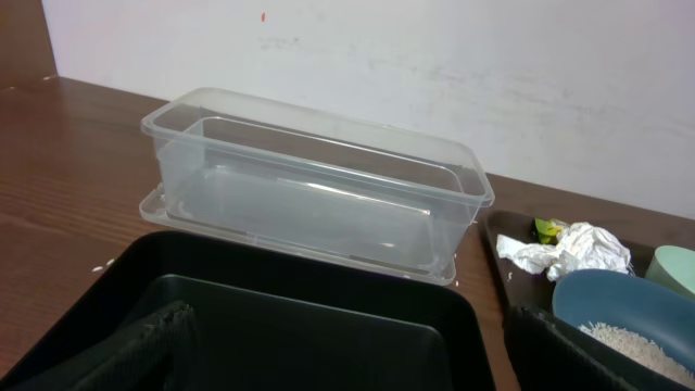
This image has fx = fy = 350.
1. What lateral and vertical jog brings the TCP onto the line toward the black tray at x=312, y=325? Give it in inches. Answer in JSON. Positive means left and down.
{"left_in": 1.2, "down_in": 5.7}
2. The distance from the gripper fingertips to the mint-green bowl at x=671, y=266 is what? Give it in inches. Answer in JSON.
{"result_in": 17.6}
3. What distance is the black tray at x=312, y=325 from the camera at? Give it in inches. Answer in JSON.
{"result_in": 11.1}
